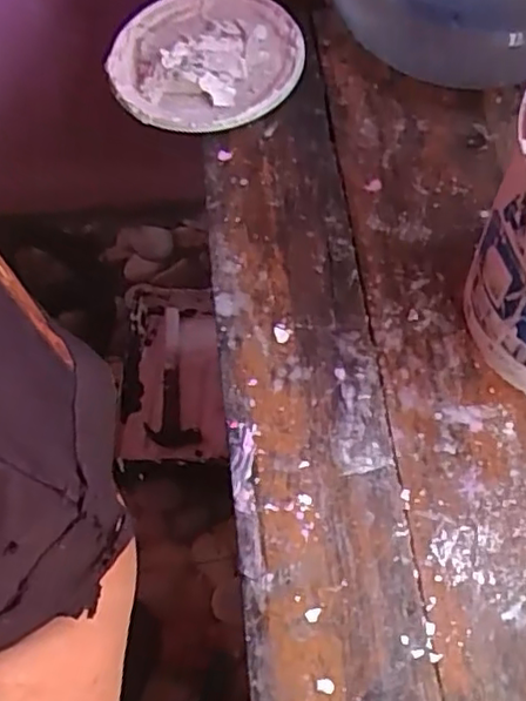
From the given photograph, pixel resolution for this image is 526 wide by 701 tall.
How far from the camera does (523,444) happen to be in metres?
0.49

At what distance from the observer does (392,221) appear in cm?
58.7

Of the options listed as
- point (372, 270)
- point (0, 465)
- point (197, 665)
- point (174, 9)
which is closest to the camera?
point (0, 465)

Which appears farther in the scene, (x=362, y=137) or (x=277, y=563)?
(x=362, y=137)

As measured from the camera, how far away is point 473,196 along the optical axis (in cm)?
59.5

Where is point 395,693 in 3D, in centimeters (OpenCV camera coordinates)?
(8.2, 21.3, 41.6)

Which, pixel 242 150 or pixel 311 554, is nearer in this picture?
pixel 311 554

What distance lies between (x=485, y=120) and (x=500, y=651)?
455mm

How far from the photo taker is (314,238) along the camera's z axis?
22.89 inches

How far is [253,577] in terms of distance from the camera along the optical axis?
460 mm

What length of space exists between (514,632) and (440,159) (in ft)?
1.29

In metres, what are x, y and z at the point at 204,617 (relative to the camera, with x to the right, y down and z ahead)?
(-0.085, 0.408, 1.069)

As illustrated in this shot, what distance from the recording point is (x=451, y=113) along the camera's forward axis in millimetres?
644

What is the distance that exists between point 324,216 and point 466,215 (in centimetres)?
12.1

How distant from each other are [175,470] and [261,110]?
67.2cm

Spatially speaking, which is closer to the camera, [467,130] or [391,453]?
[391,453]

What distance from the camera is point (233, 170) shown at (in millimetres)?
616

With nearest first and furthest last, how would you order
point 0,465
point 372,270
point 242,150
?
1. point 0,465
2. point 372,270
3. point 242,150

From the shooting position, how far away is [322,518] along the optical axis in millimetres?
475

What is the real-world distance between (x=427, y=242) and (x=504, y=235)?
0.14 metres

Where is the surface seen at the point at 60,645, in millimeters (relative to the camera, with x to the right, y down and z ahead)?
(-75, 111, 269)

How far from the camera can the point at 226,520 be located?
1147 millimetres

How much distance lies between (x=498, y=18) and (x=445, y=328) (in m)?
0.25
